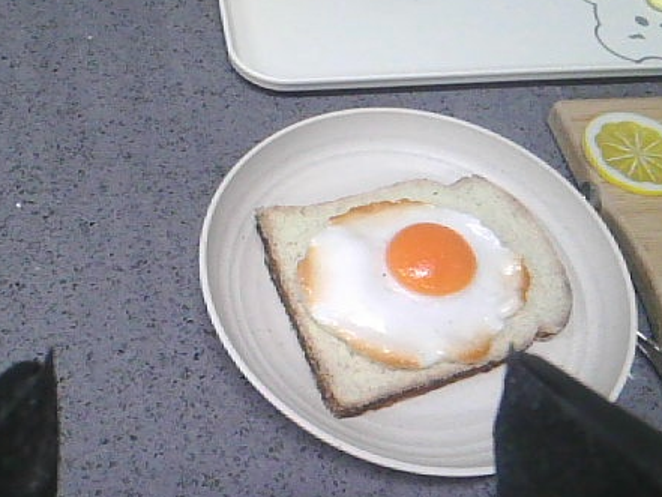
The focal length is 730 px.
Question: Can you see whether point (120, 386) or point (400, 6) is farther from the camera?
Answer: point (400, 6)

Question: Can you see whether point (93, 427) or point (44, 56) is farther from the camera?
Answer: point (44, 56)

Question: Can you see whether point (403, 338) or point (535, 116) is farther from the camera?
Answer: point (535, 116)

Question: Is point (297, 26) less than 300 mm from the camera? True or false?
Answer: false

